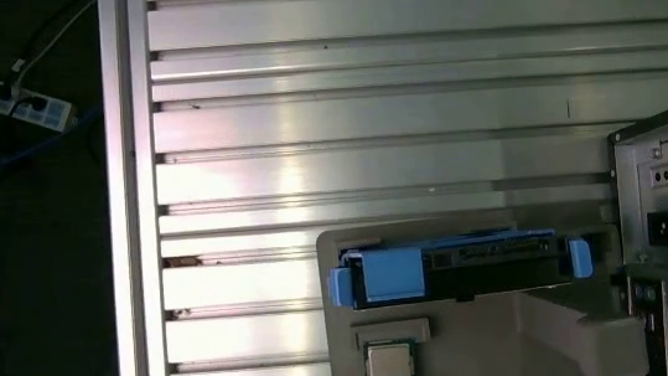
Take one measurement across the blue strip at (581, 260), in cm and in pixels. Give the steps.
Real size ≈ 1.7 cm
Endpoints: (578, 239), (584, 277)
Apparent size = √((584 - 578)² + (277 - 239)²) = 38 px
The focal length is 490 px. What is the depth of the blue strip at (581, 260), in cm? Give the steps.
Distance from the camera = focal length × real size / apparent size = 490 × 1.7 / 38 = 21.9 cm
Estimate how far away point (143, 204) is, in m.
0.374
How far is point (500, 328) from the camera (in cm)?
36.8
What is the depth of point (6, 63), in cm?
120.2
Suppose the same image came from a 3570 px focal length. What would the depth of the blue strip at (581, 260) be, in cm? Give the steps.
Distance from the camera = focal length × real size / apparent size = 3570 × 1.7 / 38 = 159.7 cm
